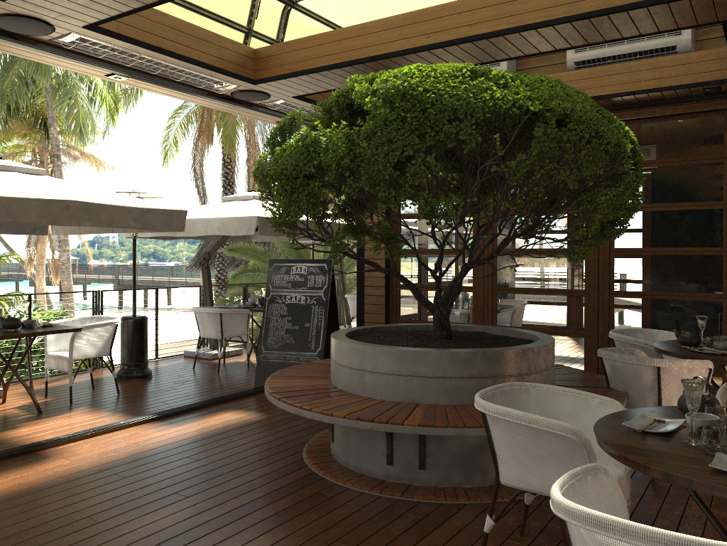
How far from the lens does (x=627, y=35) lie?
4420mm

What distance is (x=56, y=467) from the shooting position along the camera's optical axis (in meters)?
4.23

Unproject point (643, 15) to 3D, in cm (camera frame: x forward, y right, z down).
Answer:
(406, 180, -158)

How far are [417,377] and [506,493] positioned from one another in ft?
2.80

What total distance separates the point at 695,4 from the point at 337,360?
319 cm

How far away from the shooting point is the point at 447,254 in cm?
771

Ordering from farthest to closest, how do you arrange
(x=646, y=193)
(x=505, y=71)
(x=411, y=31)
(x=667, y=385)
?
(x=646, y=193)
(x=411, y=31)
(x=667, y=385)
(x=505, y=71)

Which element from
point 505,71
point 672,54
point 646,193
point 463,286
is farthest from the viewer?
point 463,286

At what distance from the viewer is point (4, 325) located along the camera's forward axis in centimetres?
564

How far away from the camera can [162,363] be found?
8338mm

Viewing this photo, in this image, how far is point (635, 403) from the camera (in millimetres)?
4160

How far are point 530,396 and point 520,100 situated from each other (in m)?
1.52

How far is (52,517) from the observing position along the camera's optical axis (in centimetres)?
342

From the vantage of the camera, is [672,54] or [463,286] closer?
[672,54]

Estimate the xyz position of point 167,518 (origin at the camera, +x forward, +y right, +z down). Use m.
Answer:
(3.41, -1.06, 1.39)

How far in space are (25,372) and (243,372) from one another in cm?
597

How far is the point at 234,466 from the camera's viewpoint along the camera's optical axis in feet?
14.0

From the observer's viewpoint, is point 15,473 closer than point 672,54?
Yes

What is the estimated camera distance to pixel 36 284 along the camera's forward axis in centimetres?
2708

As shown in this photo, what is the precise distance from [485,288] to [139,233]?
14.5 ft

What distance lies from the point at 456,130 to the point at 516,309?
438 centimetres

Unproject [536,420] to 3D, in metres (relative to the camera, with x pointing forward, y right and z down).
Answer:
(2.61, 0.72, 0.66)

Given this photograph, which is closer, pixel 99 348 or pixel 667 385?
pixel 667 385
